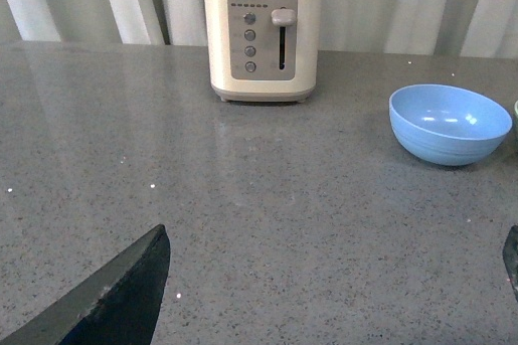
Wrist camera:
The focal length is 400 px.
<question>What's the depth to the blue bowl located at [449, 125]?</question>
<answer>about 508 mm</answer>
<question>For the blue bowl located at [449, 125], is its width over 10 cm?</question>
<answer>yep</answer>
